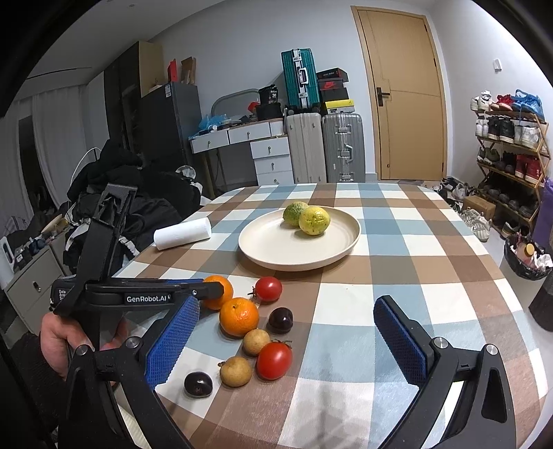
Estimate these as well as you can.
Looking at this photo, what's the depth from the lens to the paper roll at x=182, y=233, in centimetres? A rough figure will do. 42 cm
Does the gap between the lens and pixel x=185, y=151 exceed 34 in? yes
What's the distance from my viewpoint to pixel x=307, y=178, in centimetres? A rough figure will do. 198 cm
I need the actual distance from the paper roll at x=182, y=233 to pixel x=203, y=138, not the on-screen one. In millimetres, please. 1923 mm
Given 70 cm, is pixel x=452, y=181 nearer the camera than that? no
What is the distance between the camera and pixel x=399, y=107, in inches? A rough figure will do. 71 in
